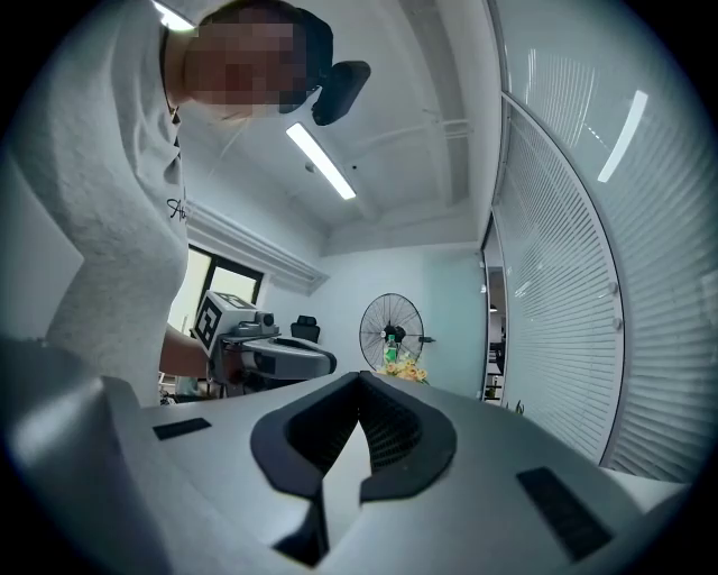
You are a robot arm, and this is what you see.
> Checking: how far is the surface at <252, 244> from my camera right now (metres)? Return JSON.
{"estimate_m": 2.16}
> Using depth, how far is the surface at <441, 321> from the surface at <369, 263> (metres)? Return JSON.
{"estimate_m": 1.56}
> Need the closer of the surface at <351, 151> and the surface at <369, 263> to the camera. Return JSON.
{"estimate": "surface at <351, 151>"}
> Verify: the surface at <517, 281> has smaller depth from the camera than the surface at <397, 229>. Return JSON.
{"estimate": true}
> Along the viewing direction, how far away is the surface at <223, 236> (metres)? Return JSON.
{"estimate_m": 1.97}
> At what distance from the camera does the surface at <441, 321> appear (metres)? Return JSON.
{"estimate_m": 2.17}
